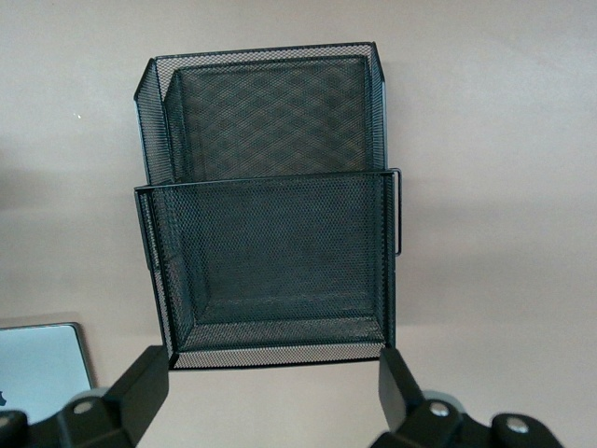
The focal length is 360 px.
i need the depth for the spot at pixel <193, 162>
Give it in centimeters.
approximately 48.5 cm
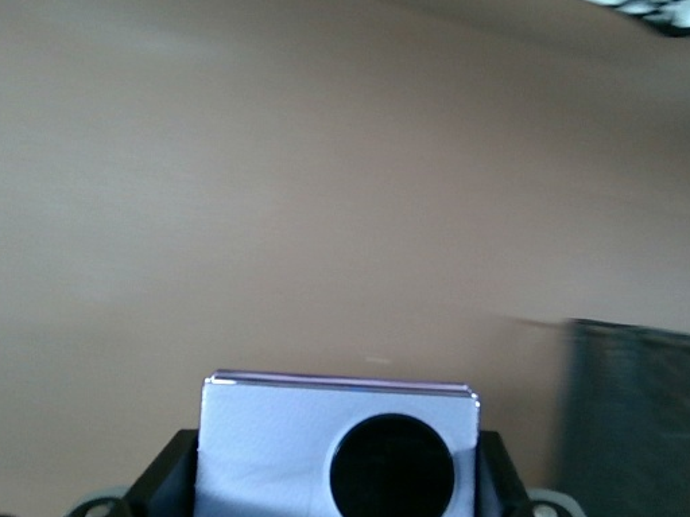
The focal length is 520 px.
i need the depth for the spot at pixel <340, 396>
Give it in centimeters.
approximately 14.3 cm
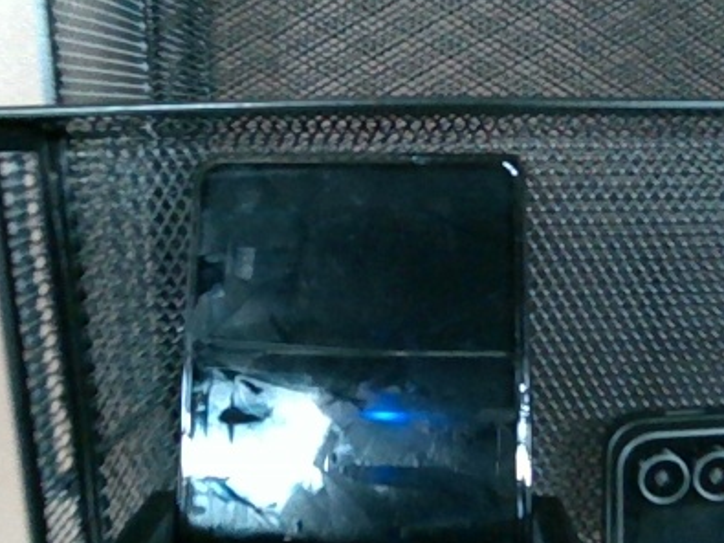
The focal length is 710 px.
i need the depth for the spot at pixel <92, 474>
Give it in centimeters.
approximately 18.4 cm
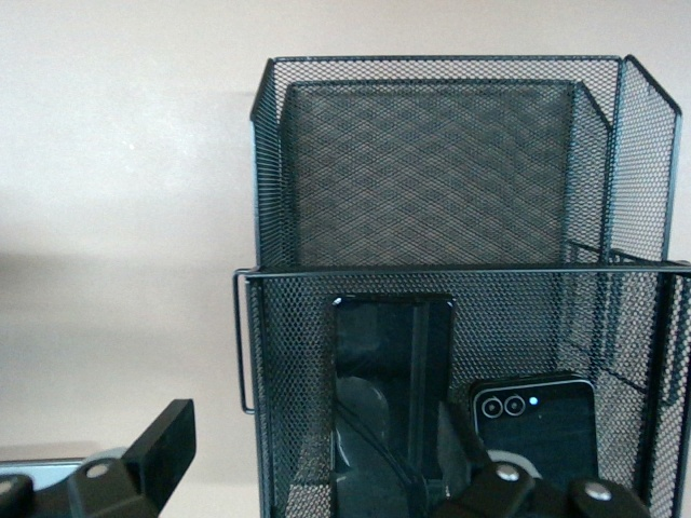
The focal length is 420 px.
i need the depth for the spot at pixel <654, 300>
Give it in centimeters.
approximately 25.0 cm
